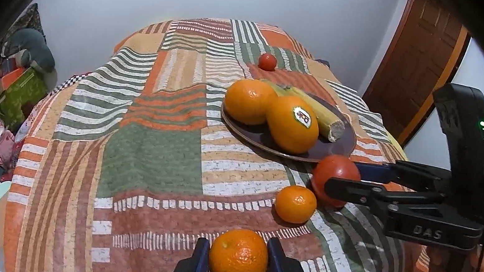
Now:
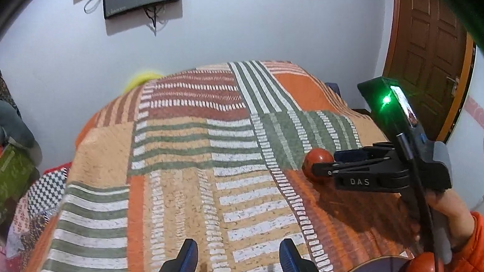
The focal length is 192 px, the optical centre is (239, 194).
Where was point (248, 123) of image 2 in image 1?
[232, 45]
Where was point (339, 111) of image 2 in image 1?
[297, 52]
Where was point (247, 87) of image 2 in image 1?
[238, 31]
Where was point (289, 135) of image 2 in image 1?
[254, 52]
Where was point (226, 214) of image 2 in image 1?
[206, 64]
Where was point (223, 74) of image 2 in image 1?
[224, 23]
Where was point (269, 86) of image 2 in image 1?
[253, 33]
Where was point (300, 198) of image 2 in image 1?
[248, 68]
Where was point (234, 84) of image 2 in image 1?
[230, 29]
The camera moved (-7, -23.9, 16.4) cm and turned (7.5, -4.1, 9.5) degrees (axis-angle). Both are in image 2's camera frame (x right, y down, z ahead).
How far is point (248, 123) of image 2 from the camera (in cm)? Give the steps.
Match in image 1: (232, 45)
Lens distortion: too large to triangulate
Estimated depth ≈ 31.4 cm
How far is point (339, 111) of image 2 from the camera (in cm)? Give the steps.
Match in image 1: (297, 52)
Lens distortion: too large to triangulate
Estimated depth ≈ 37.8 cm
